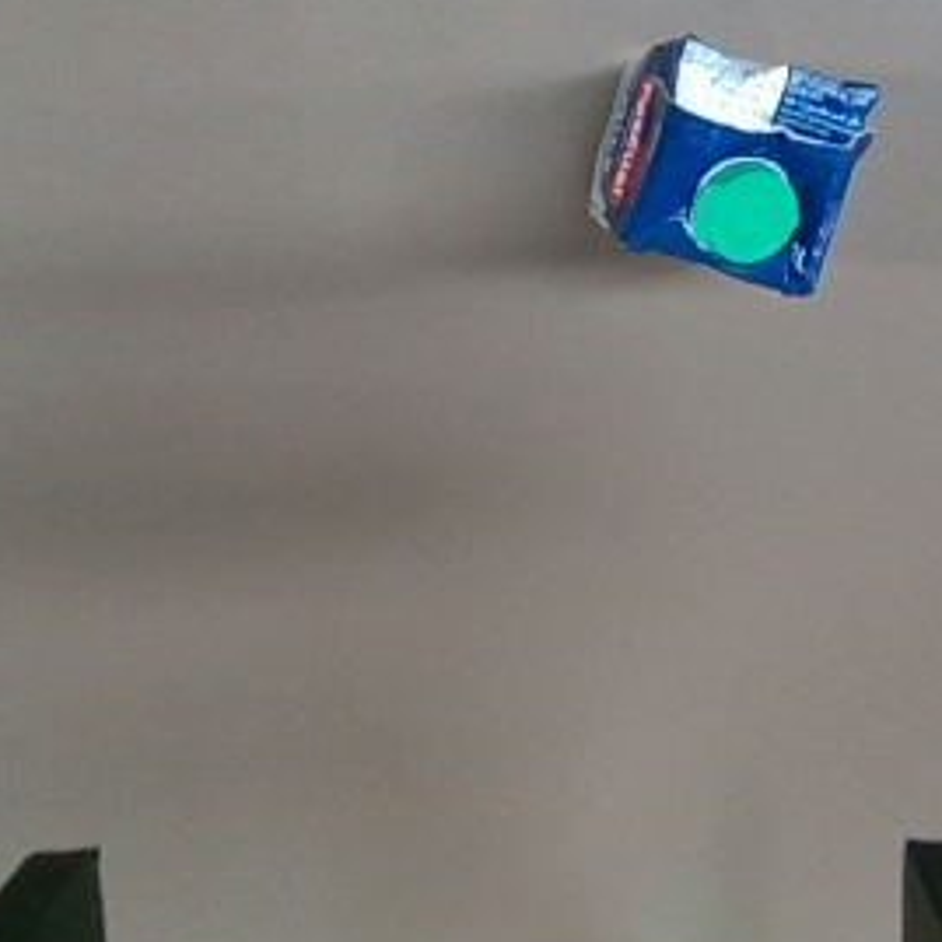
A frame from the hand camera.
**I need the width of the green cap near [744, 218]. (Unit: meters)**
~0.034 m

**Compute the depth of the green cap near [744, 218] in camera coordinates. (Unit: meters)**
~0.425 m

